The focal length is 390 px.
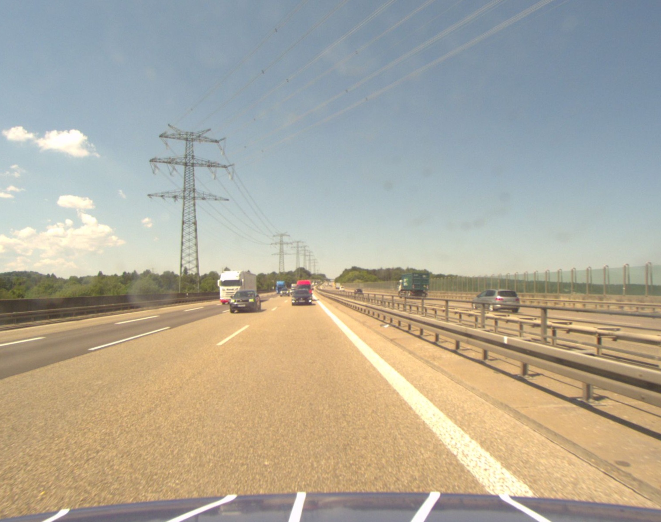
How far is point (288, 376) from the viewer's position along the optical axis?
7.40m

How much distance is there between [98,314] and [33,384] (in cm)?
2302

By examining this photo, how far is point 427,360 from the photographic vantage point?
27.6 ft

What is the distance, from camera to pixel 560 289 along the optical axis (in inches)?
1590

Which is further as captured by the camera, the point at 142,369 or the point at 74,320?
the point at 74,320

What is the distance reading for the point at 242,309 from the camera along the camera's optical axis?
86.9 feet

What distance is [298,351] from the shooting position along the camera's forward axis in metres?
10.3

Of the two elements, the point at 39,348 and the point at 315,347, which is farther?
the point at 39,348

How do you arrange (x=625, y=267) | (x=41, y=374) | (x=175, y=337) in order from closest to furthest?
(x=41, y=374) < (x=175, y=337) < (x=625, y=267)

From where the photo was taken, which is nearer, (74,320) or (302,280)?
(74,320)

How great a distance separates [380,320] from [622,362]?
32.5 feet

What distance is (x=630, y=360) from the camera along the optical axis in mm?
9131

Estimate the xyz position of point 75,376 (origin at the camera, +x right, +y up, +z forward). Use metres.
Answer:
(-5.32, -2.40, 7.63)

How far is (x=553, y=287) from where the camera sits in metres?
41.9

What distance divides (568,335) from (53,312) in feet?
81.5

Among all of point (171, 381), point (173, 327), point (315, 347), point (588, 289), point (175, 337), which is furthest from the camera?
point (588, 289)

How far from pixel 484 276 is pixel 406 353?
50.7m

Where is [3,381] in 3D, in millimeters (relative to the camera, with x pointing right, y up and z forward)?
(-6724, -2455, 7401)

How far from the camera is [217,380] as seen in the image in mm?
7183

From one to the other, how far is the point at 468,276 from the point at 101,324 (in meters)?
53.6

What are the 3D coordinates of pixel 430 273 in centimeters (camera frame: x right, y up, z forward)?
(1376, -200, 5738)

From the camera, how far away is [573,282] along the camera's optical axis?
126ft

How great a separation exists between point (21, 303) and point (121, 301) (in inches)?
462
